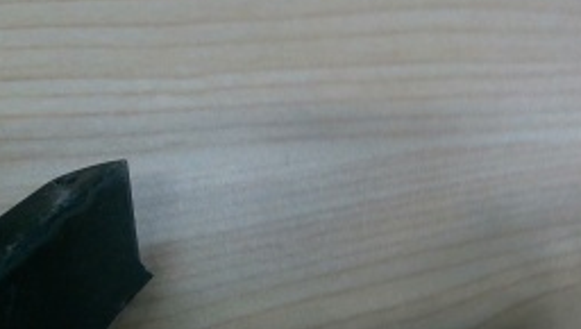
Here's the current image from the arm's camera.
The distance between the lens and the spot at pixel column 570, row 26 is 5 in.
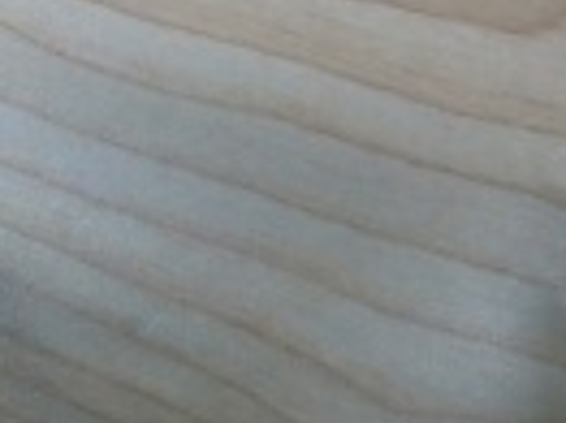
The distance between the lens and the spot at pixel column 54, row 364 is 4 in.
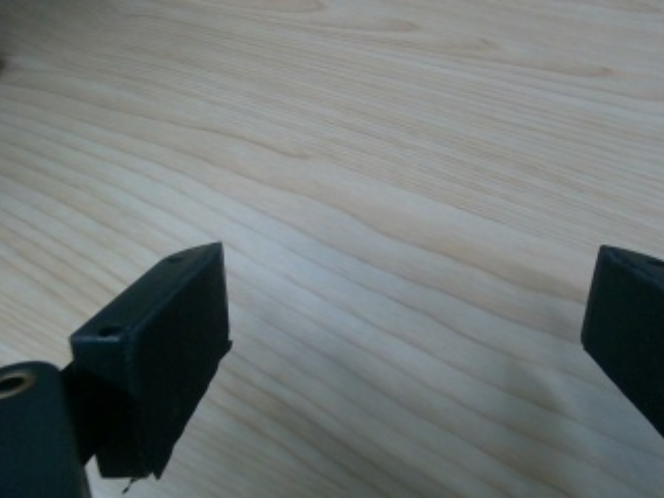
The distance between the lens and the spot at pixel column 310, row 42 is 8 in.
